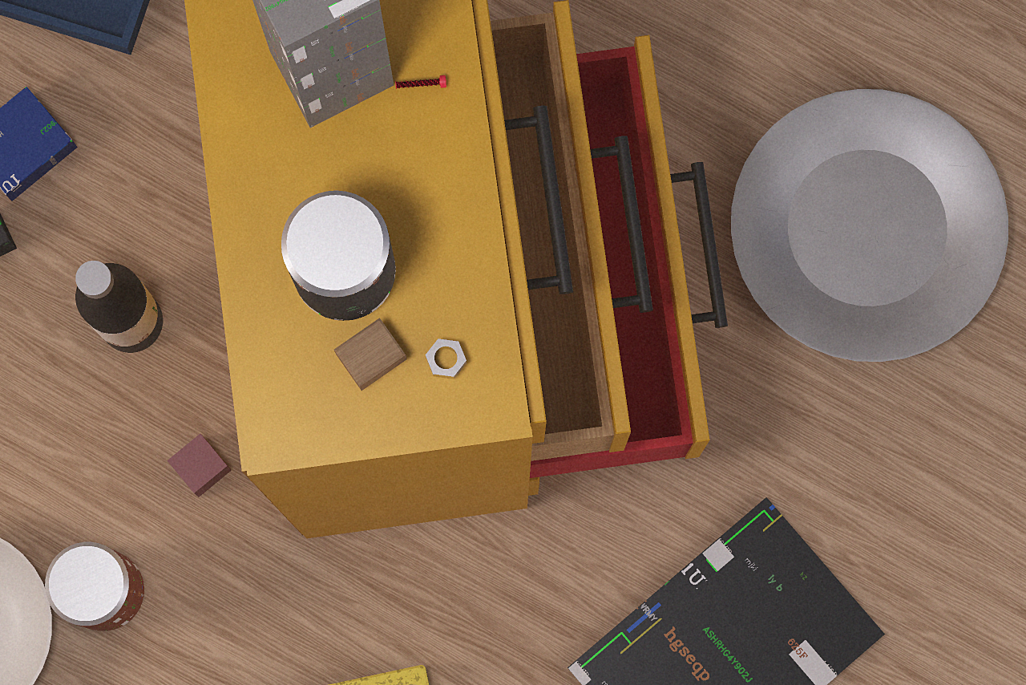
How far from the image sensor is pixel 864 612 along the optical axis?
2.462m

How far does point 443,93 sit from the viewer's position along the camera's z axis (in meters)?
1.960

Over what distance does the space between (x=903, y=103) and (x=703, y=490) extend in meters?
0.411

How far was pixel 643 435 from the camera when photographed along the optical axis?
2344mm

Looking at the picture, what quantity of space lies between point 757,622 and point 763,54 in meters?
0.538

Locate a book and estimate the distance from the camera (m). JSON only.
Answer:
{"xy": [738, 618], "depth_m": 2.461}

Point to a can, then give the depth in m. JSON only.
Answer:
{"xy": [94, 586], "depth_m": 2.364}

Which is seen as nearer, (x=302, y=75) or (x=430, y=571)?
(x=302, y=75)

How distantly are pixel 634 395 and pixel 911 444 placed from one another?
30.5 centimetres

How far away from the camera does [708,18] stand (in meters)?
2.556

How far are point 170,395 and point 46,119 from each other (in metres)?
0.283

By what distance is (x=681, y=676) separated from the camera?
245.3cm

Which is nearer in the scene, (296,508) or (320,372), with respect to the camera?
(320,372)

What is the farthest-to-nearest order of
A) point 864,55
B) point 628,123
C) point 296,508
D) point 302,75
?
point 864,55, point 628,123, point 296,508, point 302,75

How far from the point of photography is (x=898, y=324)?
2.500 meters

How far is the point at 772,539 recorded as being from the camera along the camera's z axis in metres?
2.472

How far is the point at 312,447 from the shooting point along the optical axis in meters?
1.921

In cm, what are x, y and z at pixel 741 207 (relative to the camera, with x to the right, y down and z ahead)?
(21.3, -12.6, 251.0)

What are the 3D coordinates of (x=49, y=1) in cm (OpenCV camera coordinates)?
(-44.1, -32.4, 255.4)
